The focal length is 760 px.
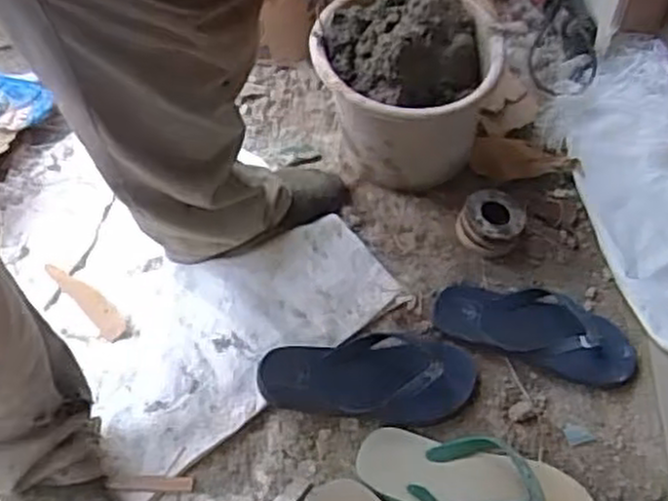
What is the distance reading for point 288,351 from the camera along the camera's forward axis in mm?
913

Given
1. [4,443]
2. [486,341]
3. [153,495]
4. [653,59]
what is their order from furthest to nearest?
[653,59] > [486,341] > [153,495] > [4,443]

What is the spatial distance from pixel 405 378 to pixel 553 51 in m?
0.658

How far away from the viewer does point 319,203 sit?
104.3cm

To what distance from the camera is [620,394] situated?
887mm

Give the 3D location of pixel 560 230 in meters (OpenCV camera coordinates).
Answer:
(0.322, -0.028, 1.053)

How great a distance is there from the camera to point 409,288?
988 millimetres

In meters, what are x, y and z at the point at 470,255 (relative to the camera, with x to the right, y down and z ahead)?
(0.184, 0.007, 1.012)

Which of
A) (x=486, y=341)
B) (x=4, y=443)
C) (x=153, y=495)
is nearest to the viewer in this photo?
(x=4, y=443)

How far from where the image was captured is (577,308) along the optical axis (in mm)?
939

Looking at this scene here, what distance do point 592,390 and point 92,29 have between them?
2.215 ft

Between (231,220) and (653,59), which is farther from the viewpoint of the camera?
(653,59)

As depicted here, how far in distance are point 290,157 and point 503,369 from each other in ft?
1.457

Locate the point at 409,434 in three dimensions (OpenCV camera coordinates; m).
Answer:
(0.086, 0.209, 0.864)

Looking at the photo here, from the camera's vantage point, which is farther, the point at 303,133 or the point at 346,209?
the point at 303,133

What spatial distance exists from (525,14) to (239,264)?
68.5cm

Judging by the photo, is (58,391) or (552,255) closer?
(58,391)

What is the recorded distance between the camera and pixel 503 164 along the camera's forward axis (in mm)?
1111

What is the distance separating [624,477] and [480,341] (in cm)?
23.6

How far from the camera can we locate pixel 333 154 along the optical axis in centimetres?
114.4

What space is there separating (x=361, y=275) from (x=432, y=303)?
100 mm

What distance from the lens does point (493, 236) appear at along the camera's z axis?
984 millimetres

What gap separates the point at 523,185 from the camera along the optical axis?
1.082 metres
